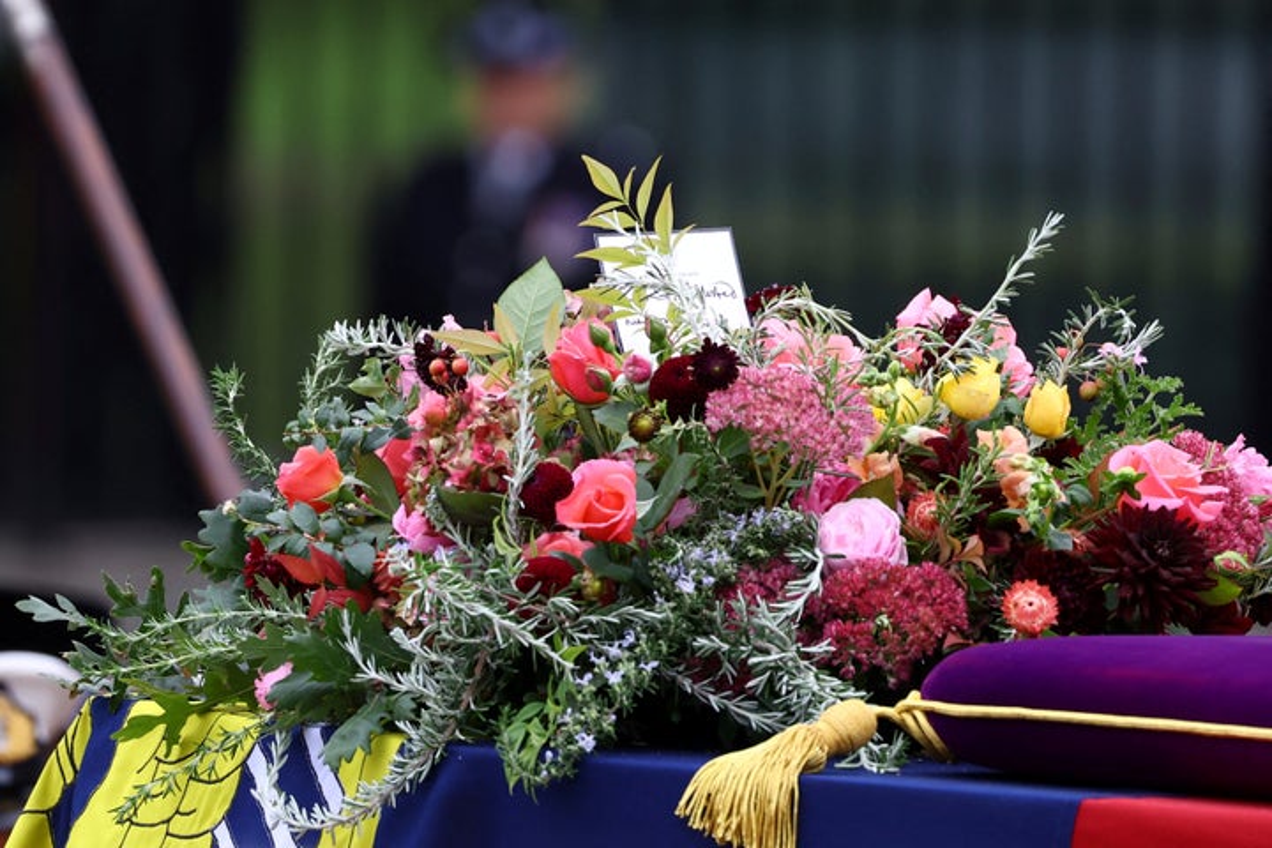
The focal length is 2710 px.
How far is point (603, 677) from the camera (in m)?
1.809
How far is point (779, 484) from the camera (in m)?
1.916
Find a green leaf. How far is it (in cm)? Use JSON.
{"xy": [532, 306], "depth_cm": 200.2}
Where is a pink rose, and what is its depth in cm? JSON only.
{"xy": [1168, 481], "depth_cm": 197.6}
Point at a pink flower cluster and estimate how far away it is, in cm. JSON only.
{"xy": [794, 416], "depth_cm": 187.0}
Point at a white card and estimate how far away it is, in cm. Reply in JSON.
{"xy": [689, 271], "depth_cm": 213.3}
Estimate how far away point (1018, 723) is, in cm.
169.8
